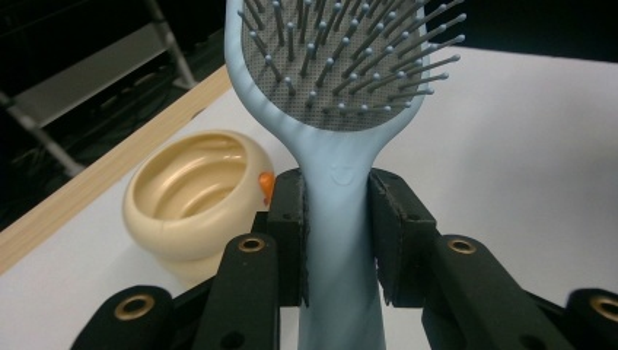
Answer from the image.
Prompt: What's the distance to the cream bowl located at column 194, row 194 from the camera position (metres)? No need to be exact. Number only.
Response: 0.26

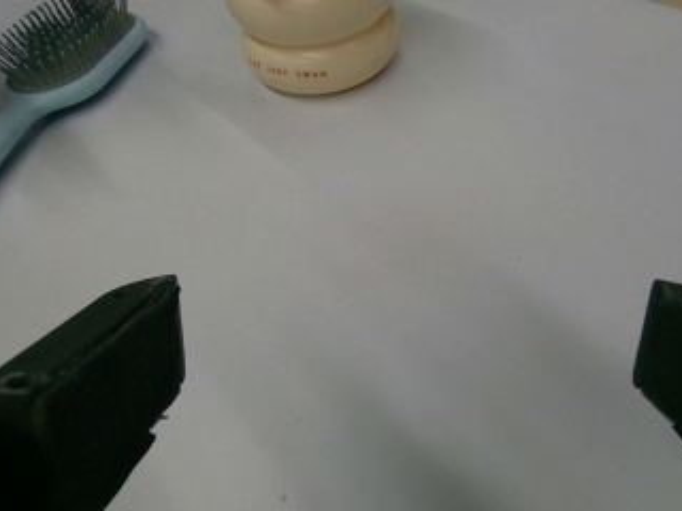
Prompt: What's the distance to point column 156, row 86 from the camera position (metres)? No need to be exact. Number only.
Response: 0.33

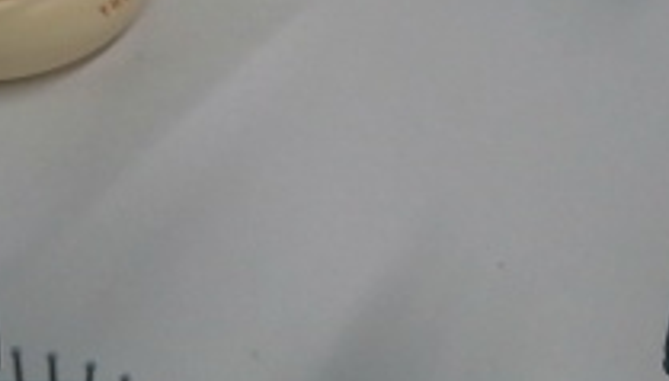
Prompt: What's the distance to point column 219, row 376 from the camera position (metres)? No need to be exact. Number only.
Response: 0.17

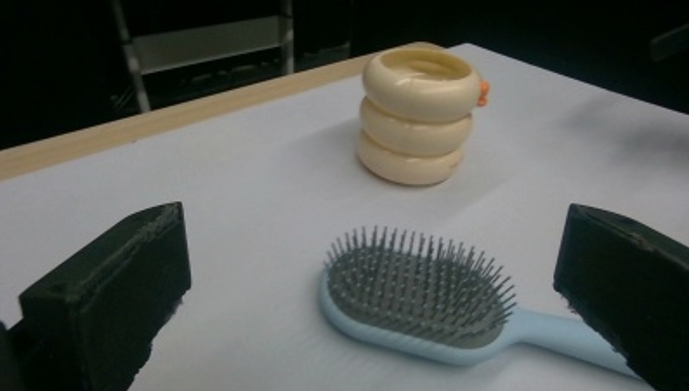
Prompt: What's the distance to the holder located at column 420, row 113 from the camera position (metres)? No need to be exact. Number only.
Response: 0.30

